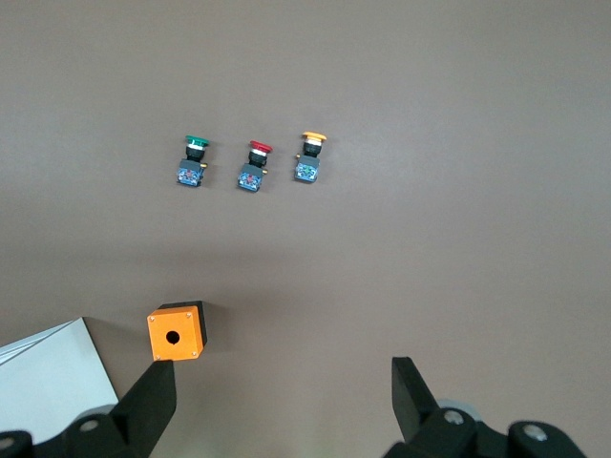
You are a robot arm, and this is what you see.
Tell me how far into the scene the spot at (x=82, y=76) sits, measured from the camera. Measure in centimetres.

Approx. 59.9cm

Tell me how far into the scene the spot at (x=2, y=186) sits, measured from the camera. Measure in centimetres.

Approx. 61.5cm

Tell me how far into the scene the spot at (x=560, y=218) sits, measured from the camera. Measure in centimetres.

Approx. 64.0cm

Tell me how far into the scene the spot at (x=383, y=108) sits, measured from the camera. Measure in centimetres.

Approx. 61.5cm

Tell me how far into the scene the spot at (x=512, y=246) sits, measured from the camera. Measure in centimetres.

Approx. 64.5cm

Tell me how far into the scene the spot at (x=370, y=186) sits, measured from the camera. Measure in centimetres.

Approx. 62.9cm

